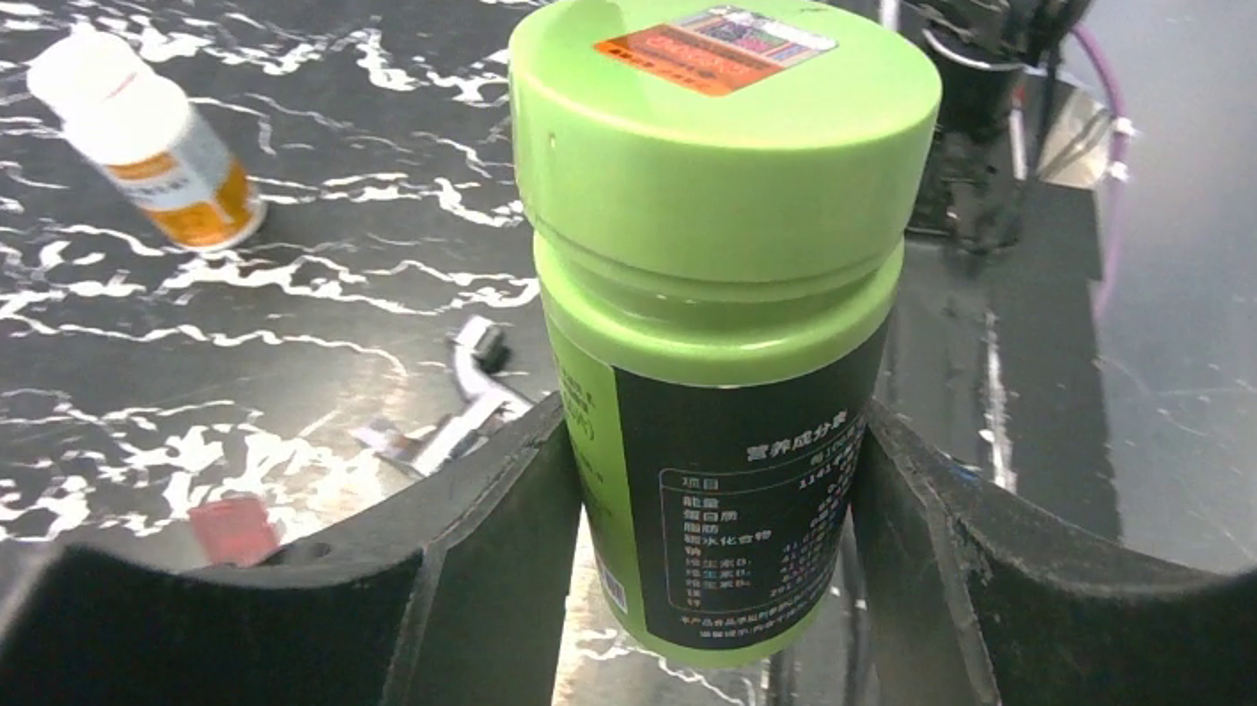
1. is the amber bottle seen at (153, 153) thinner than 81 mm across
Yes.
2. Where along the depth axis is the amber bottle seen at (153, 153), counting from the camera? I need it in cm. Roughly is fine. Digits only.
35
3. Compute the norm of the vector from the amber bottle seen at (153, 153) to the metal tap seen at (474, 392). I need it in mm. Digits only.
183
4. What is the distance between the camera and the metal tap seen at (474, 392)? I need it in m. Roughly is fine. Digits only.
0.35
